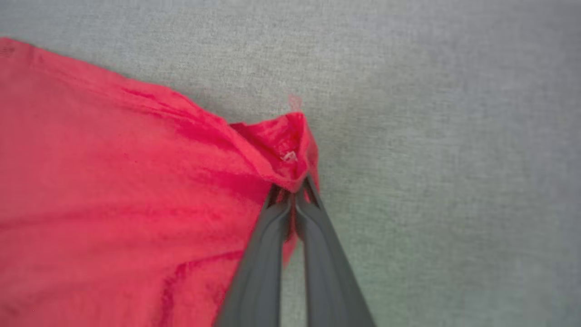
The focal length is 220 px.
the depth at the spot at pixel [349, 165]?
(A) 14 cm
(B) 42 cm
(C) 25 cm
(A) 14 cm
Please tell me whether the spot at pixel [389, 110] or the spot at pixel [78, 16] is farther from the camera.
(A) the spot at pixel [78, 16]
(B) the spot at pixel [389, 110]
(A) the spot at pixel [78, 16]
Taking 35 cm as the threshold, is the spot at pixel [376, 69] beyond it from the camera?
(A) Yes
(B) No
(B) No
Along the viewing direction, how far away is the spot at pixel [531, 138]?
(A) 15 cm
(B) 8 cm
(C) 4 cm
(A) 15 cm
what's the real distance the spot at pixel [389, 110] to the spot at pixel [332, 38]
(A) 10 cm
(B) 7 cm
(B) 7 cm
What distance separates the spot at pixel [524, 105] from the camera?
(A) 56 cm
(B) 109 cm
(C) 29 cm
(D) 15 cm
(D) 15 cm
